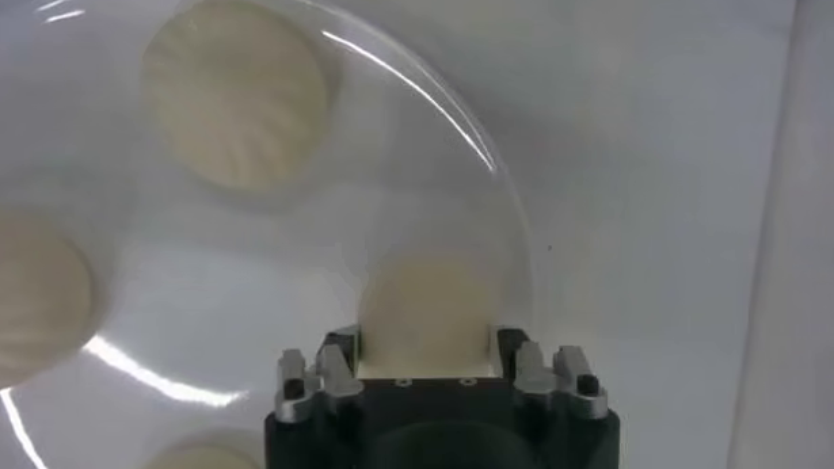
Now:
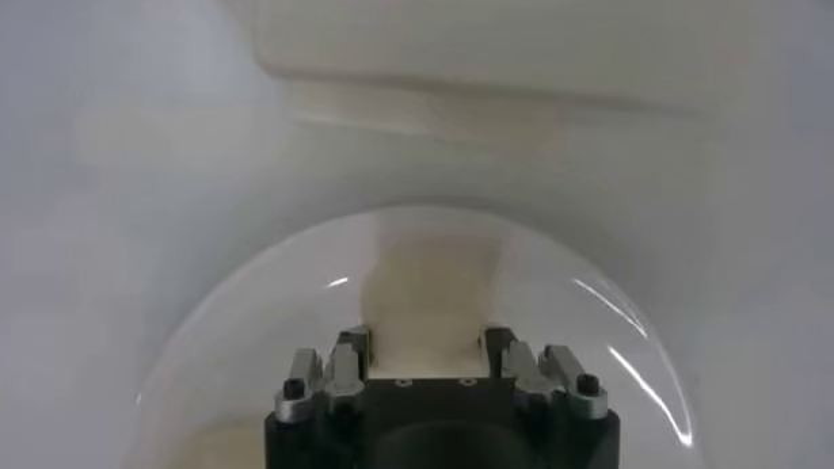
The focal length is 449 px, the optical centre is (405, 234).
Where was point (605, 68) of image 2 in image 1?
out of view
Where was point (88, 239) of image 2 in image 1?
out of view
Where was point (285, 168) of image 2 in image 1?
out of view
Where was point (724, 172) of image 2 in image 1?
[602, 32]
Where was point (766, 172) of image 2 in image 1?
[642, 40]
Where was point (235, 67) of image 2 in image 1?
out of view
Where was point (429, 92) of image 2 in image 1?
out of view
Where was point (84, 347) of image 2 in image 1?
out of view
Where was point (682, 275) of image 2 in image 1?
[547, 130]
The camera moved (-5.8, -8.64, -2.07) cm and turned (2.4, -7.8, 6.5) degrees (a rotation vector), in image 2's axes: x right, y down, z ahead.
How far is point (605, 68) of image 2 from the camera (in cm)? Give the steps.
Match in image 1: out of view, so can't triangulate
Depth by eye ≈ 26.9 cm
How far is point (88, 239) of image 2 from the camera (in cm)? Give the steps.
Match in image 1: out of view, so can't triangulate
Depth by eye ≈ 25.0 cm
